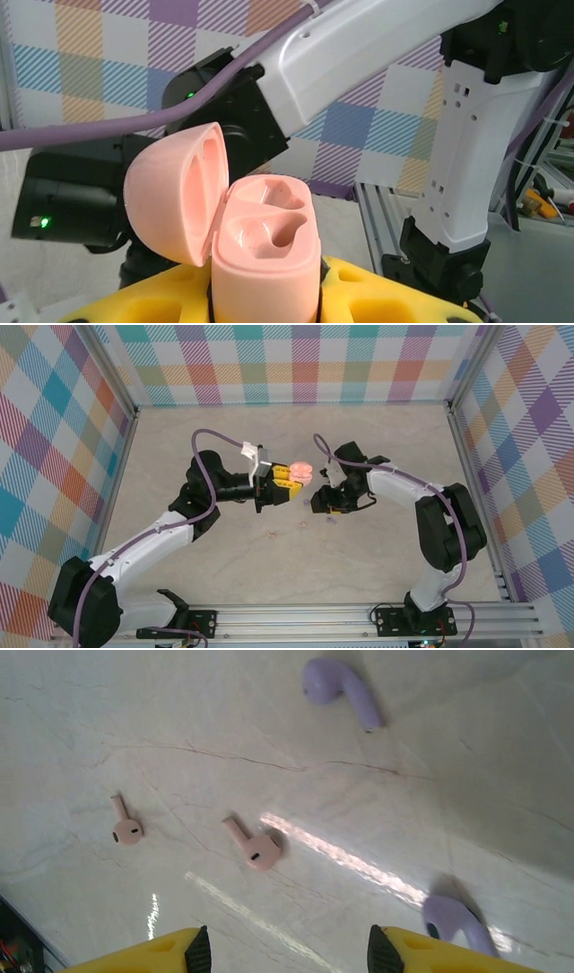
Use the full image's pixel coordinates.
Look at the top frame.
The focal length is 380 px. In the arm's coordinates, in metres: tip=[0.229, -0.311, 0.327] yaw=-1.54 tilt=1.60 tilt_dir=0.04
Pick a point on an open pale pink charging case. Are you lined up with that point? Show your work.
Open pale pink charging case: at (264, 285)
Going straight down, the gripper lands at: (266, 280)
Gap right in the picture ≈ -0.004 m
Gap up in the picture ≈ -0.026 m
Picture right, in the arm's axes = (cos(yaw), sin(yaw)) = (cos(-1.54), sin(-1.54)) = (0.031, -1.000)
Picture up, in the arm's axes = (-sin(yaw), cos(yaw)) = (1.000, 0.031)
Move = gap right × picture right + gap up × picture up = -0.004 × (0.031, -1.000) + (-0.026) × (1.000, 0.031) = (-0.026, 0.003) m
Target = tip + move = (0.229, -0.311) + (-0.026, 0.003) = (0.203, -0.308) m
Distance to move = √((-0.026)² + 0.003²) = 0.026 m
Lined up (within 0.02 m)? 0.026 ≥ 0.02, so no
